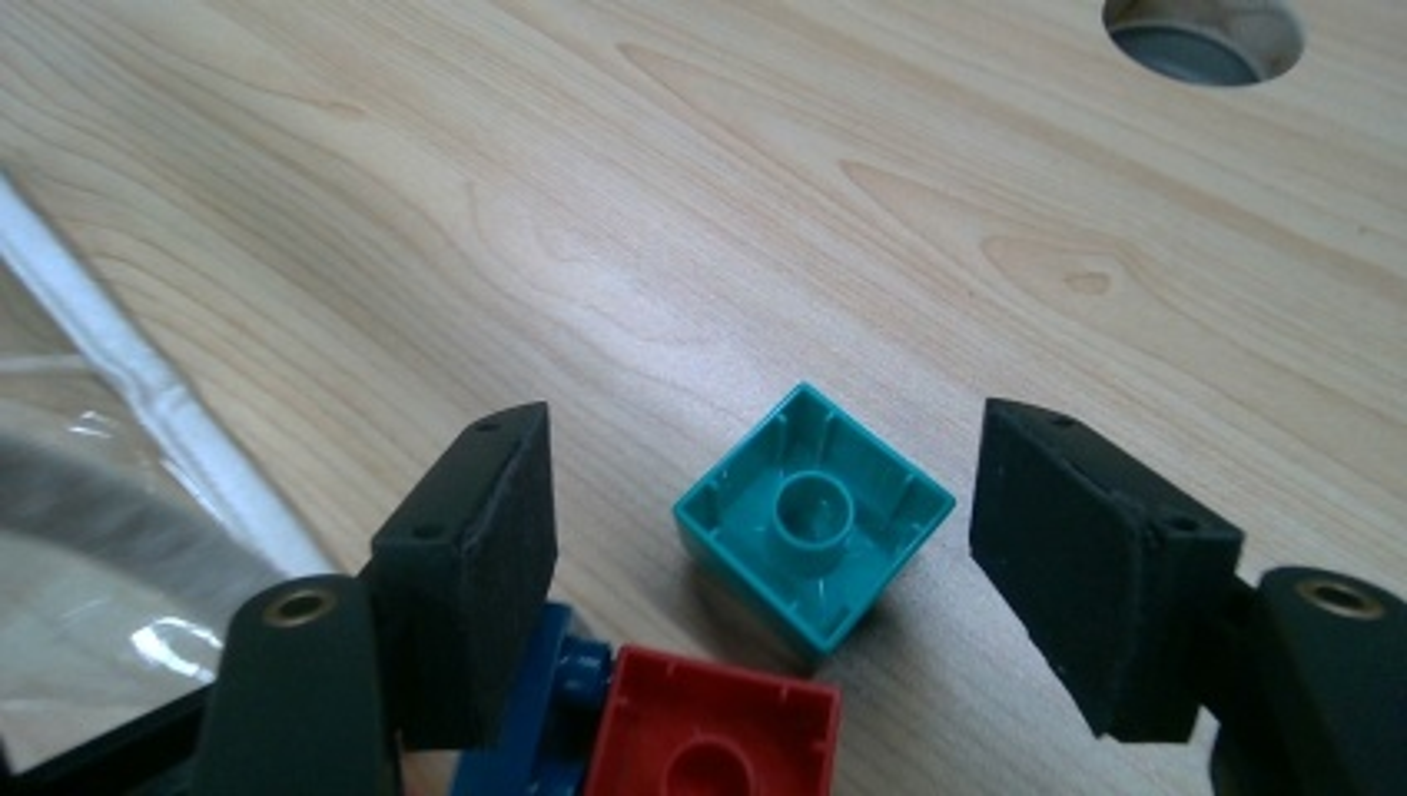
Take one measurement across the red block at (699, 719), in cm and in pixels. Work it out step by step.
True size ≈ 3.2 cm
Endpoints: (602, 719), (837, 719)
Size in pixels = 837 - 602 = 235 px
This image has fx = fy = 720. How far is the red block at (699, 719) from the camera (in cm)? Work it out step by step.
Distance from the camera = focal length × true size / size in pixels = 720 × 3.2 / 235 = 9.8 cm
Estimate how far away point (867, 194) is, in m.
0.170
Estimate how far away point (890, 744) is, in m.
0.115
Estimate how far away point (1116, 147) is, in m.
0.173
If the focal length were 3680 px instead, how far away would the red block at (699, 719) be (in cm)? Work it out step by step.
Distance from the camera = focal length × true size / size in pixels = 3680 × 3.2 / 235 = 50.1 cm
